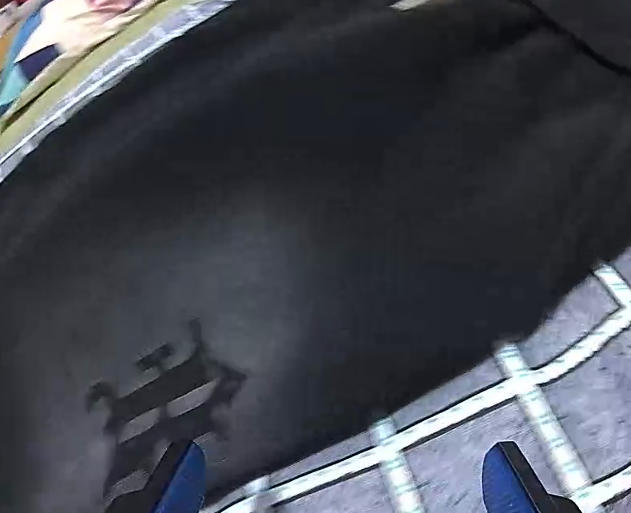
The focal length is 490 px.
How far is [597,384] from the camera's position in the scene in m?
0.114

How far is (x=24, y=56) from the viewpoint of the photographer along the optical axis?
0.611 metres

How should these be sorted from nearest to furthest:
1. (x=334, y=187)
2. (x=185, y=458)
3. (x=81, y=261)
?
(x=185, y=458) < (x=334, y=187) < (x=81, y=261)

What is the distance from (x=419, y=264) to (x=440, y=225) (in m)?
0.015

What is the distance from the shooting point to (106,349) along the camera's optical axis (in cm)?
18.3

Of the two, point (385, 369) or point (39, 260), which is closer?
point (385, 369)

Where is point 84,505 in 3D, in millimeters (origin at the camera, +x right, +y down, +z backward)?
(-87, 88, -150)

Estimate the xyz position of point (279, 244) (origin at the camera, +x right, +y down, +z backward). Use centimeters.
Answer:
(-1.3, -0.4, -17.6)

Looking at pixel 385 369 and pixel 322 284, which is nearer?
pixel 385 369

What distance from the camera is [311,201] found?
18.1cm

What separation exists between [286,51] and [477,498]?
0.197 m

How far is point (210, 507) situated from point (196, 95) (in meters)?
0.178

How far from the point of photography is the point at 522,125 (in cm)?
16.3

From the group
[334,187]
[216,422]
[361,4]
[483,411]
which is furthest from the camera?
[361,4]

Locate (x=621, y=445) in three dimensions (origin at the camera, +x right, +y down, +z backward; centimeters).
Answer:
(7.7, 4.6, -10.1)

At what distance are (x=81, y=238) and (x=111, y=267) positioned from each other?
0.030 m

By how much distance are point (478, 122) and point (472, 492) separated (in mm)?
127

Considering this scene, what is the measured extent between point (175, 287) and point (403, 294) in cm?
8.9

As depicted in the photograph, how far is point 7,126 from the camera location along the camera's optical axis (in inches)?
25.04

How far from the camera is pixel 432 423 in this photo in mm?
129

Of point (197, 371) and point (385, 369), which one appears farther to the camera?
point (197, 371)

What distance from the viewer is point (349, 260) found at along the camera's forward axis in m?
0.162

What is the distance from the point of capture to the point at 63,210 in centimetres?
22.7
